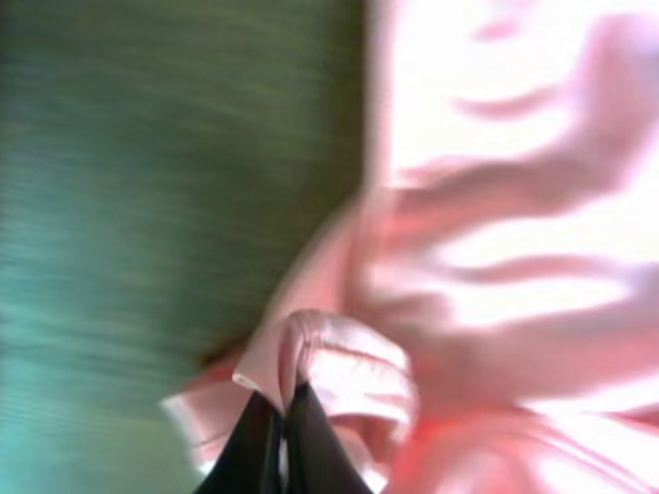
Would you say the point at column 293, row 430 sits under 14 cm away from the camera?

Yes

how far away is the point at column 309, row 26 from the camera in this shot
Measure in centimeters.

The point at column 309, row 26 sits about 10.7 cm away.

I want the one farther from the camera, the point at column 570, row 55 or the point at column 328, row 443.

The point at column 570, row 55, by depth.

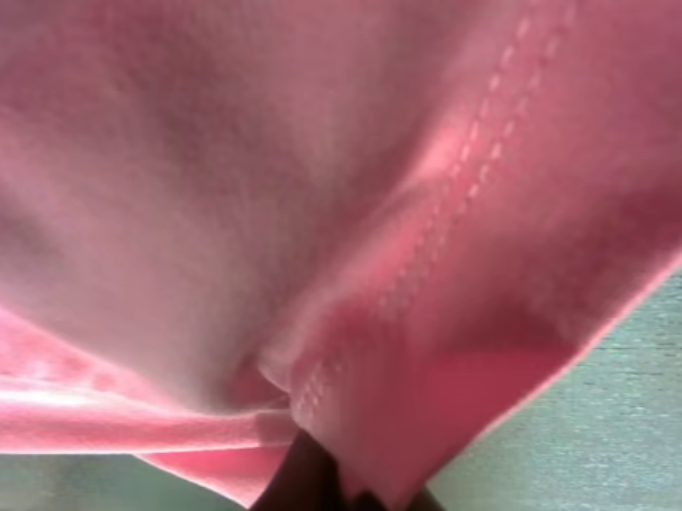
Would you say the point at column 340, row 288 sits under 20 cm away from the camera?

Yes

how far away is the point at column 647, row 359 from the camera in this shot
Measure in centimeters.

The point at column 647, row 359 sits about 9.0 cm away.

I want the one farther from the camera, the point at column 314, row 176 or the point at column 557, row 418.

The point at column 557, row 418, by depth.

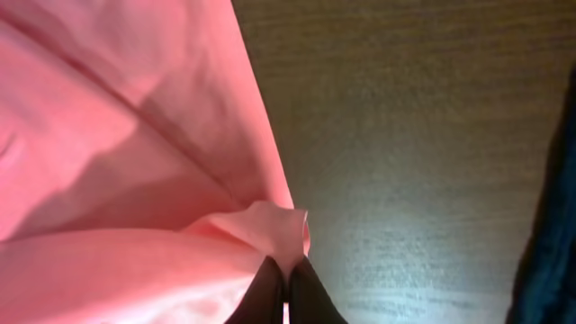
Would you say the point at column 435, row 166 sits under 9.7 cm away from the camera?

No

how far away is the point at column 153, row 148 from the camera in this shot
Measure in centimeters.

The point at column 153, row 148 sits about 18.2 cm away.

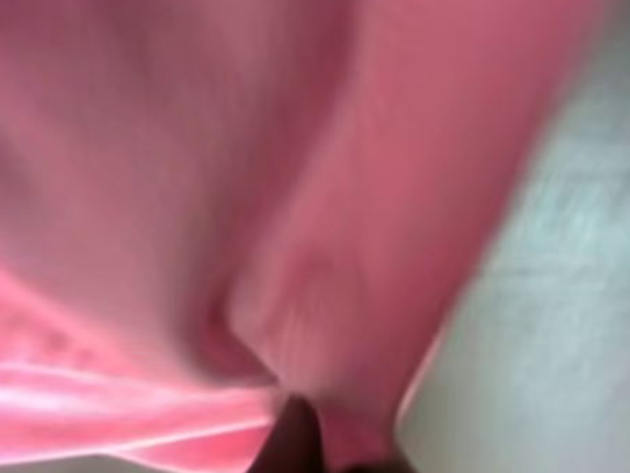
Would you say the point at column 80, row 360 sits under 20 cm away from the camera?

Yes

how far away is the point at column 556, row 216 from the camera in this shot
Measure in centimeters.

The point at column 556, row 216 sits about 6.9 cm away.

